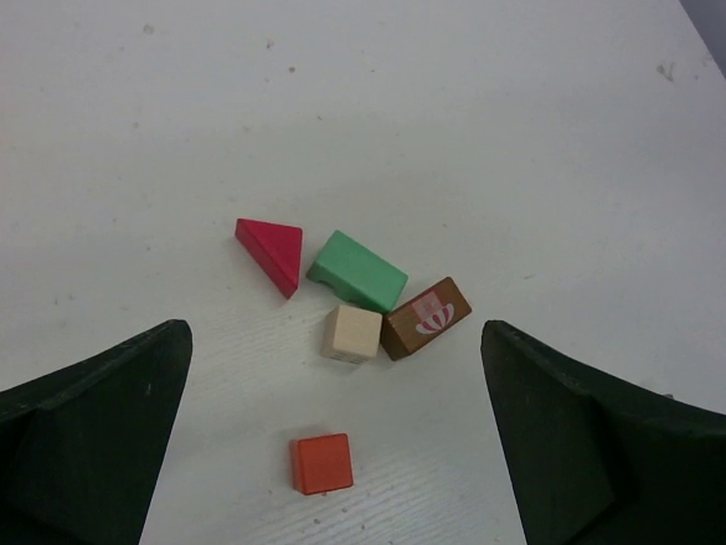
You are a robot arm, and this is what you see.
- Depth of the spot at (492,54) from the viewer? (in cm) A rough figure will do.
- The spot at (492,54) has a depth from the camera of 47 centimetres.
- Q: distance between the spot at (269,487) and the cream cube at (353,333)? (in cm) A rough figure will do. Answer "NOT_FOUND" if you can't see it.
- Straight-line distance, the spot at (269,487) to the cream cube at (353,333): 11 centimetres.
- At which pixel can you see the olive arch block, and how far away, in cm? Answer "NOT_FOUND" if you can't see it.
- NOT_FOUND
- How far off is the spot at (621,375) from whoever took this picture? (in cm) A rough figure will do.
- From the lens, the spot at (621,375) is about 41 centimetres away.
- At which pixel can you see the magenta prism, and how far away, in cm? Answer "NOT_FOUND" if you can't see it.
- (271,252), 30 centimetres
- Point to the brown printed brick, then give the depth in cm. Answer "NOT_FOUND" if you can't see it.
- (426,318), 33 centimetres
